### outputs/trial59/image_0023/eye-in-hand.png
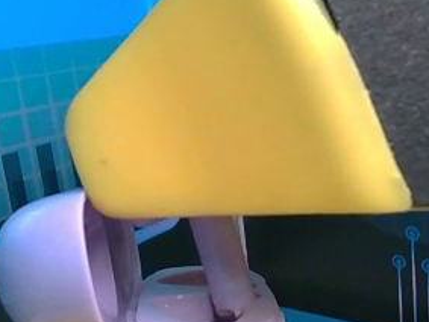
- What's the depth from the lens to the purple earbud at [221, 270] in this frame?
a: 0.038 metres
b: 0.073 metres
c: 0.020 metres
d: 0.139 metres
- b
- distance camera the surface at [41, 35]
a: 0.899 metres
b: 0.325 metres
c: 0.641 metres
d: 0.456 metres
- c
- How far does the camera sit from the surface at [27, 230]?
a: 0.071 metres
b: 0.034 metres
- a
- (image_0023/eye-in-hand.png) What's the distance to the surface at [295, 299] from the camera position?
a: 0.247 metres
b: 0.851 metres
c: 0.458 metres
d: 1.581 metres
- b
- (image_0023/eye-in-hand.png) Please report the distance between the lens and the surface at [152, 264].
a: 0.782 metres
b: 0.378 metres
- a
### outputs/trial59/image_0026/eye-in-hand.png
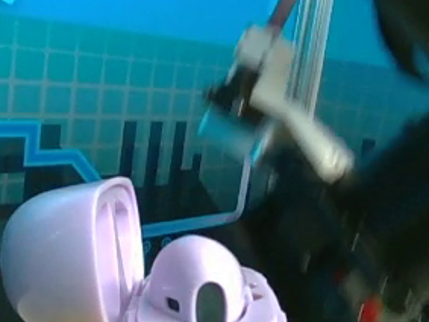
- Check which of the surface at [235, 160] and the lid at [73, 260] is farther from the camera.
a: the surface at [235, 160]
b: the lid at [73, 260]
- a
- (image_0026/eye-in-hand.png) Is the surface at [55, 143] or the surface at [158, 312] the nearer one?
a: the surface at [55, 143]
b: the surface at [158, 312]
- b
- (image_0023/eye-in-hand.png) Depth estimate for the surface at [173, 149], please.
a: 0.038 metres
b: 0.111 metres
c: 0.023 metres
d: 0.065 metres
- d
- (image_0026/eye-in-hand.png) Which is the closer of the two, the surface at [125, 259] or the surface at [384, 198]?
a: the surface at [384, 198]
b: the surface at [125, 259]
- b
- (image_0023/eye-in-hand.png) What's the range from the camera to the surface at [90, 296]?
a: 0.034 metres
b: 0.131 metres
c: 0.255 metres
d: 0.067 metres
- d
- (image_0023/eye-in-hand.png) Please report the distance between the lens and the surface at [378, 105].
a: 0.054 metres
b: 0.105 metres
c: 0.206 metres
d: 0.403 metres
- a
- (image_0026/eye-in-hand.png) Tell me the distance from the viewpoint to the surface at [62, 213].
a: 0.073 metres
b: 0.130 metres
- a
